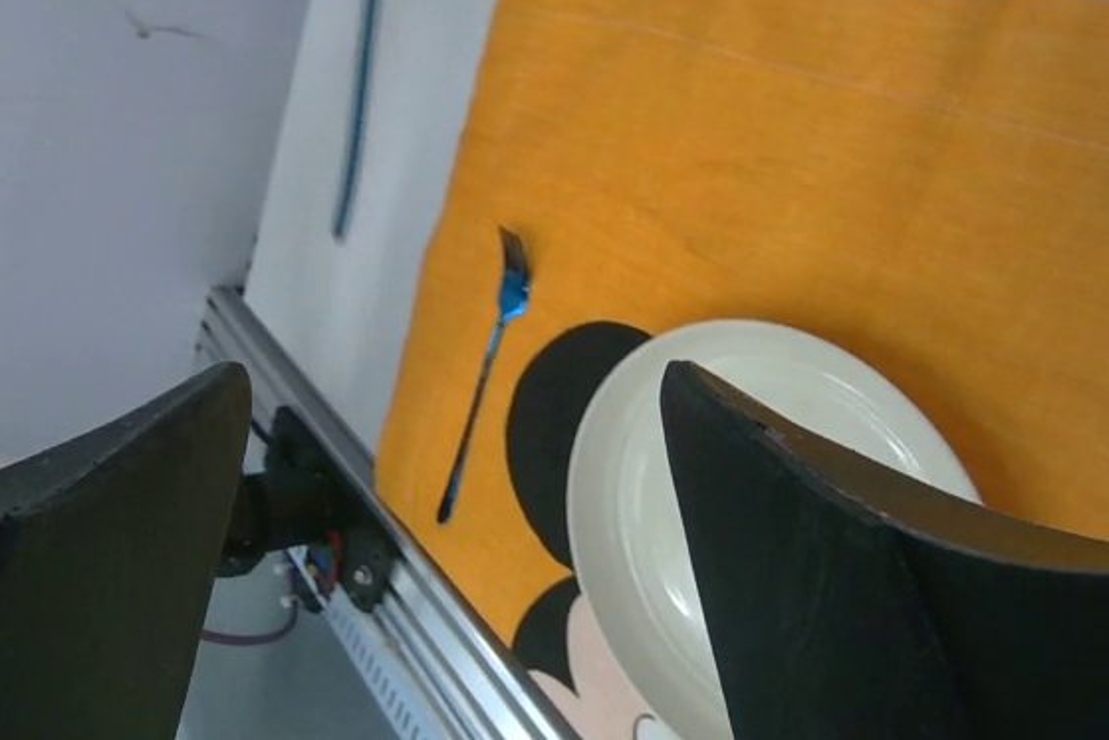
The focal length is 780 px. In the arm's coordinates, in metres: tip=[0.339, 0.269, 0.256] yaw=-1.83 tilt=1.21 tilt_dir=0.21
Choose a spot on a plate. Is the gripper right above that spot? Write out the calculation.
Plate: at (629, 552)
Going straight down, the gripper lands at: (918, 370)
Gap right in the image ≈ -0.144 m
Gap up in the image ≈ -0.094 m
Image right, in the arm's axes = (cos(yaw), sin(yaw)) = (cos(-1.83), sin(-1.83)) = (-0.256, -0.967)
Image up, in the arm's axes = (-sin(yaw), cos(yaw)) = (0.967, -0.256)
Move = gap right · image right + gap up · image up = -0.144 · (-0.256, -0.967) + (-0.094) · (0.967, -0.256) = (-0.054, 0.163) m
Target = tip + move = (0.339, 0.269) + (-0.054, 0.163) = (0.285, 0.432) m
Distance to move = √((-0.054)² + 0.163²) = 0.172 m
Lined up (within 0.02 m)? 0.172 ≥ 0.02, so no
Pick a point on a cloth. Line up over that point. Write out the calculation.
Cloth: at (856, 155)
Going straight down, the gripper lands at: (918, 370)
Gap right in the image ≈ -0.018 m
Gap up in the image ≈ 0.088 m
Image right, in the arm's axes = (cos(yaw), sin(yaw)) = (cos(-1.83), sin(-1.83)) = (-0.256, -0.967)
Image up, in the arm's axes = (-sin(yaw), cos(yaw)) = (0.967, -0.256)
Move = gap right · image right + gap up · image up = -0.018 · (-0.256, -0.967) + 0.088 · (0.967, -0.256) = (0.090, -0.005) m
Target = tip + move = (0.339, 0.269) + (0.090, -0.005) = (0.429, 0.264) m
Distance to move = √(0.090² + (-0.005)²) = 0.090 m
Lined up already (within 0.02 m)? 0.090 ≥ 0.02, so no
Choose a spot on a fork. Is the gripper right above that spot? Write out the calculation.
Fork: at (516, 278)
Going straight down, the gripper lands at: (918, 370)
Gap right in the image ≈ -0.222 m
Gap up in the image ≈ 0.052 m
Image right, in the arm's axes = (cos(yaw), sin(yaw)) = (cos(-1.83), sin(-1.83)) = (-0.256, -0.967)
Image up, in the arm's axes = (-sin(yaw), cos(yaw)) = (0.967, -0.256)
Move = gap right · image right + gap up · image up = -0.222 · (-0.256, -0.967) + 0.052 · (0.967, -0.256) = (0.107, 0.201) m
Target = tip + move = (0.339, 0.269) + (0.107, 0.201) = (0.446, 0.470) m
Distance to move = √(0.107² + 0.201²) = 0.228 m
Lined up (within 0.02 m)? 0.228 ≥ 0.02, so no
